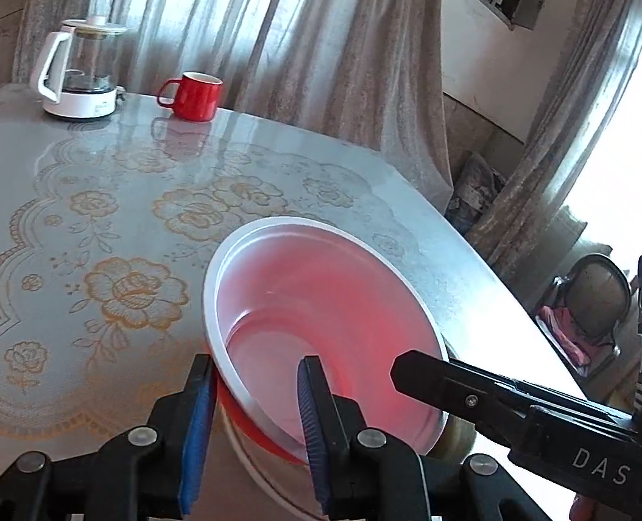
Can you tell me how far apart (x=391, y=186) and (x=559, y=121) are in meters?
2.038

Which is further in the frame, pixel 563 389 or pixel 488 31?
pixel 488 31

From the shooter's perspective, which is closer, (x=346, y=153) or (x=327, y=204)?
(x=327, y=204)

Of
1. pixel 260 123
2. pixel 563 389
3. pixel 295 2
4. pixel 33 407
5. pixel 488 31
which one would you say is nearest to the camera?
pixel 33 407

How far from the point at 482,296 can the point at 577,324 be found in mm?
1859

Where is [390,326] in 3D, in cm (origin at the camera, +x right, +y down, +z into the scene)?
(3.5, 3.3, 18.3)

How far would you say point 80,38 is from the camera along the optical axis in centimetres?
41.4

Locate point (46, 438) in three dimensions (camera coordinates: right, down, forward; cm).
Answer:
(-16.2, 11.0, 16.3)

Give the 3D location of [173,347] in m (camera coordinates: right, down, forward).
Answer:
(-0.112, 0.068, 0.266)

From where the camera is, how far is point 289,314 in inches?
7.34

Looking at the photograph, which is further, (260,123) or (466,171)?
(466,171)

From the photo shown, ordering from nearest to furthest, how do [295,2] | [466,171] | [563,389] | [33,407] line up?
[33,407] < [563,389] < [295,2] < [466,171]

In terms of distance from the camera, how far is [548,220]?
218.0cm

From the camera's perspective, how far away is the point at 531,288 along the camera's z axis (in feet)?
7.530

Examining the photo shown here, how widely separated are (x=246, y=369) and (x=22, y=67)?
1.961m

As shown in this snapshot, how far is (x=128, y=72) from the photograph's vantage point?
1.453m

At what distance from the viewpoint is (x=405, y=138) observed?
195.4cm

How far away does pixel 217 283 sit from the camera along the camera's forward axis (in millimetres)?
127

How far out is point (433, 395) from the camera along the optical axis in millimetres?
137

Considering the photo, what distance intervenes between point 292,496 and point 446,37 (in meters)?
2.681

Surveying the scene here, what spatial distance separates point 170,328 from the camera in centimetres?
27.9

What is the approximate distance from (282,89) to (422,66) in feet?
2.597
